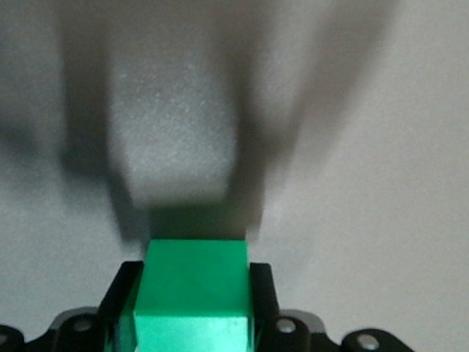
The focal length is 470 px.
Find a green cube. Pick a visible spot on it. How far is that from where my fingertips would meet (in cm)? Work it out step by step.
Where the fingertips would meet: at (195, 309), depth ≈ 16.4 cm
Green cube: at (193, 314), depth ≈ 13.0 cm
Forward = object depth - fingertip depth = 13.0 - 16.4 = -3.4 cm
Right of the fingertips ≈ 0.1 cm
Down from the fingertips ≈ -1.2 cm
Straight-line distance = √(forward² + right² + down²) = √((-3.4)² + 0.1² + (-1.2)²) = 3.6 cm
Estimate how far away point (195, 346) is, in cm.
13.1
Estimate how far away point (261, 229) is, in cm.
16.4
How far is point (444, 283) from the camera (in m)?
0.19
